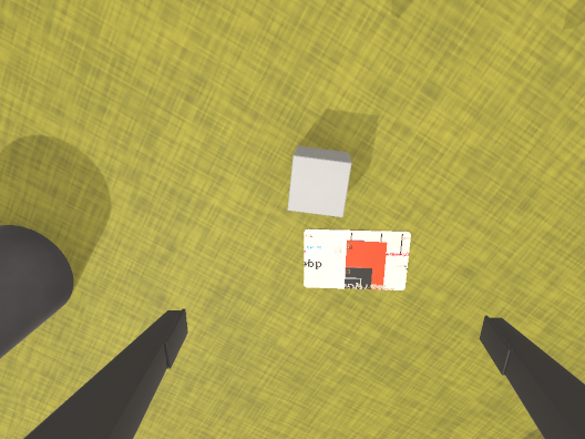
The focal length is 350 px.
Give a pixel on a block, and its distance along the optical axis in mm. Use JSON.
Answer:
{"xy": [319, 181], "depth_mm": 230}

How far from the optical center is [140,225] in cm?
29.8

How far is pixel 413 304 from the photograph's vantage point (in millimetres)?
301

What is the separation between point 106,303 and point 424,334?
28.4cm

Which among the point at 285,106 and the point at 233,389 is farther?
the point at 233,389

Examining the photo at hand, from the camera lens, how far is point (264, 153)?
0.266 m

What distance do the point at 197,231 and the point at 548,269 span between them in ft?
0.953

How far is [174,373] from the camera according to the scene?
0.352m

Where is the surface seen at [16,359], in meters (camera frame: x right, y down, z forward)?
(-0.263, 0.132, 0.363)

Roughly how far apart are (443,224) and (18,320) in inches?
12.70

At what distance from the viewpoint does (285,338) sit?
1.071 feet

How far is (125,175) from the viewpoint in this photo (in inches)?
11.15

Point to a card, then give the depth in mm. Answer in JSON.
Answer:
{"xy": [356, 258], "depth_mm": 290}

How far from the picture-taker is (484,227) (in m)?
0.270

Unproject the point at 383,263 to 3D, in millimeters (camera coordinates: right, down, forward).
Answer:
(76, 36, 289)

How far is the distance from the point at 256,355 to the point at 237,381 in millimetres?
38

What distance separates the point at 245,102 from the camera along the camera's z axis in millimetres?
253
